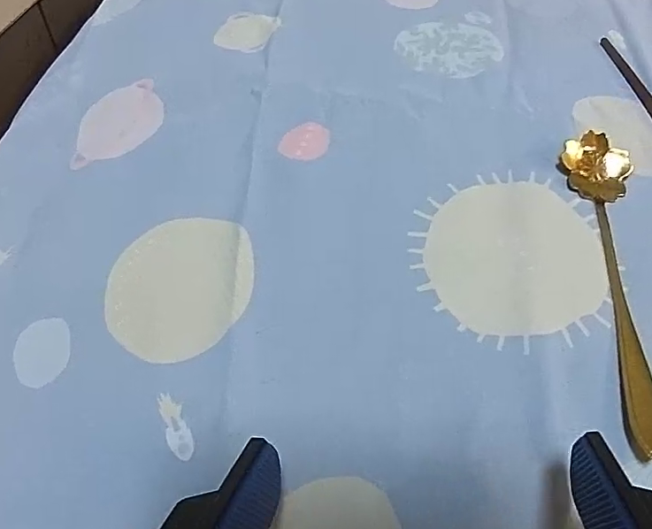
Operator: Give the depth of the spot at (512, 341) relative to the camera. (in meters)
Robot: 0.146
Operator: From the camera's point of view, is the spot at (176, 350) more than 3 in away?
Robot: yes
